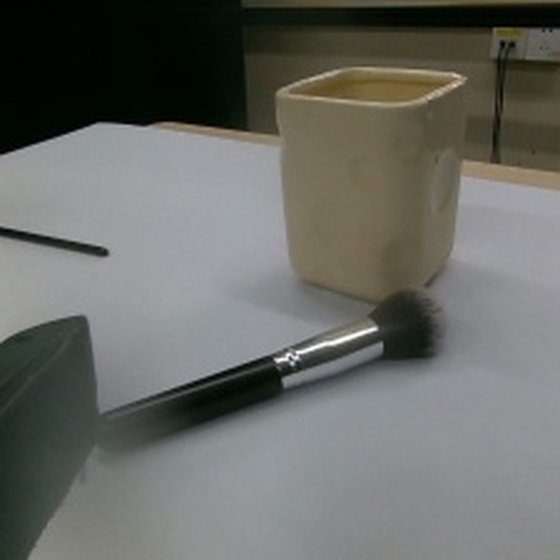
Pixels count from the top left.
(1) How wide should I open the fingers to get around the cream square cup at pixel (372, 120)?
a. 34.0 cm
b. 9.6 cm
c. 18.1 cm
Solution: b
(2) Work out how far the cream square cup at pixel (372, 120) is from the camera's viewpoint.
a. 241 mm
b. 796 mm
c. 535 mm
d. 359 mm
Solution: a
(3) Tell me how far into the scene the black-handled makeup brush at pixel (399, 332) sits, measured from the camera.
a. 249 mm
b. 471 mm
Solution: a
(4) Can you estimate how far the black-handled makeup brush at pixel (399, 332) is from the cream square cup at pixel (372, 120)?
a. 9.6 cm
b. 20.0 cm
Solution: a
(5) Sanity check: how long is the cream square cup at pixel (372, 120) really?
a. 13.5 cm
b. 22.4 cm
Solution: a
